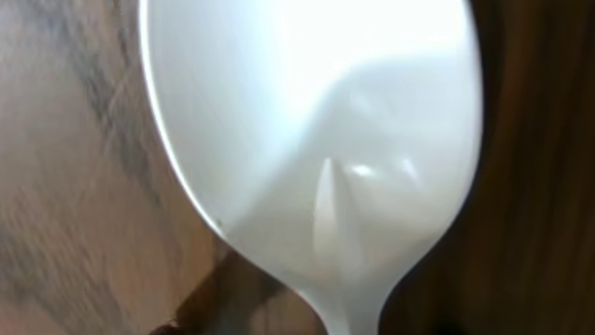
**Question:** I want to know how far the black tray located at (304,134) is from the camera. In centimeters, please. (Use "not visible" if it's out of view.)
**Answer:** not visible

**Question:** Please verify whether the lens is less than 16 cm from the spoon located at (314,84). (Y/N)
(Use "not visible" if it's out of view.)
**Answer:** Y

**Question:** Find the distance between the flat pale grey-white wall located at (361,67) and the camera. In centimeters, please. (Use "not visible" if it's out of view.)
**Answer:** not visible

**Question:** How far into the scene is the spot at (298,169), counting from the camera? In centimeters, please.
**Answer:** 7.4 cm

